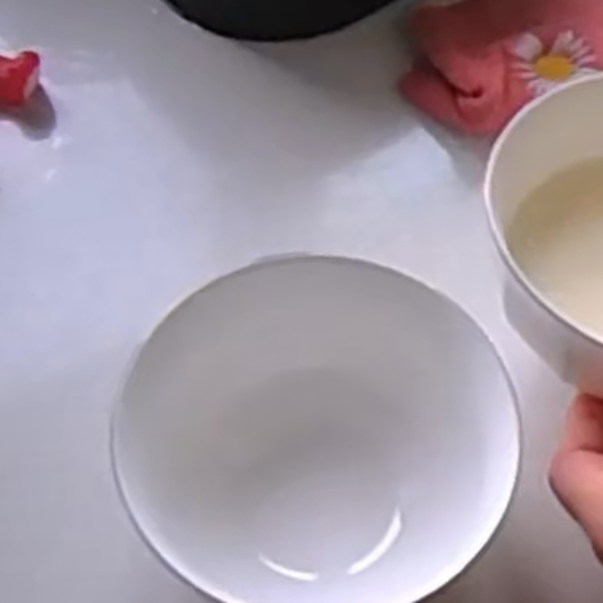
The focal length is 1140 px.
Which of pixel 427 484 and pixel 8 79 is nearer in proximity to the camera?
pixel 427 484

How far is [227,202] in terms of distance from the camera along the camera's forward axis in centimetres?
49.7

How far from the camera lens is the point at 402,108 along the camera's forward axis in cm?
51.0

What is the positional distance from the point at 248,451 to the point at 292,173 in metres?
0.17

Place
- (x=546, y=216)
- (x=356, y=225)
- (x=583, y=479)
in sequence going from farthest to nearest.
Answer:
1. (x=356, y=225)
2. (x=546, y=216)
3. (x=583, y=479)

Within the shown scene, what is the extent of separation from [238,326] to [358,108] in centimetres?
17.2

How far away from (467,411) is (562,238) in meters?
0.09

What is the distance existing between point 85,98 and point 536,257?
8.90 inches

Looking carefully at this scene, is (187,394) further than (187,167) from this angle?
No

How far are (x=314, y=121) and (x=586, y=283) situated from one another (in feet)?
0.54

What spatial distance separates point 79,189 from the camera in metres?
0.50

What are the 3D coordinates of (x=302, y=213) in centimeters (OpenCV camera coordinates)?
(0.1, -3.8, 49.6)

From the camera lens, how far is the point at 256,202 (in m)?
0.50

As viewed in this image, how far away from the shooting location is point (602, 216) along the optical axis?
0.41 metres

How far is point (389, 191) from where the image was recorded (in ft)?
1.62

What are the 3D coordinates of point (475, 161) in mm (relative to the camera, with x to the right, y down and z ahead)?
(76, -61, 495)

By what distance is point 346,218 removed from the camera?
0.49 meters

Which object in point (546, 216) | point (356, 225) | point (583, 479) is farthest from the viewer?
point (356, 225)

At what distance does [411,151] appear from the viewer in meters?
0.50

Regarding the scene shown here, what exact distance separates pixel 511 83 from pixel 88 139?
7.41 inches

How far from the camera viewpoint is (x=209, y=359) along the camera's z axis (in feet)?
1.22

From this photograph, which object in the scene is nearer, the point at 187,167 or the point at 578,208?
the point at 578,208

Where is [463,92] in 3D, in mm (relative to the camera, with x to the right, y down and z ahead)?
(69, -89, 483)
